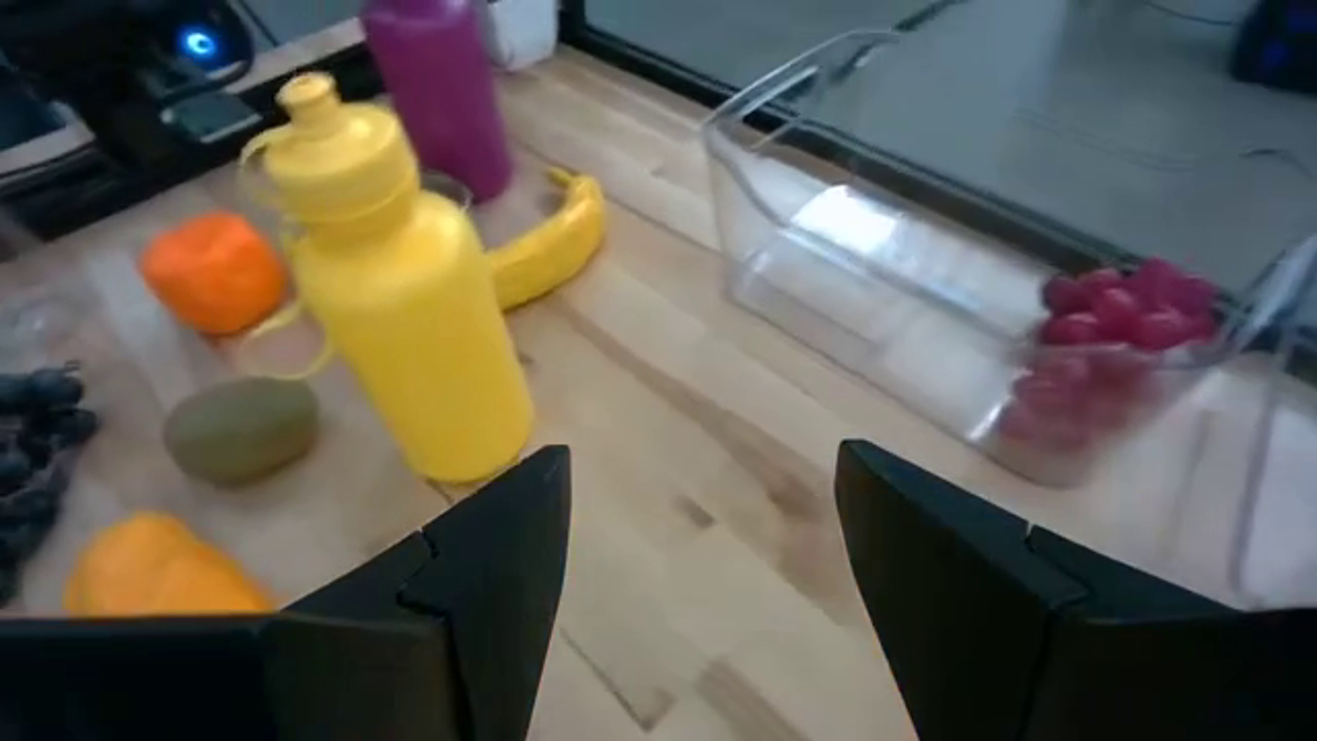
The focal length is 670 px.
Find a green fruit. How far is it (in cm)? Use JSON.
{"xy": [239, 429], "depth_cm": 33.0}
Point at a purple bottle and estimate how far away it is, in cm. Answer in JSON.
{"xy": [422, 31], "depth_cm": 40.5}
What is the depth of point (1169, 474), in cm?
31.7
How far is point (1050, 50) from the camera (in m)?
2.257
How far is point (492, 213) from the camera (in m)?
0.493
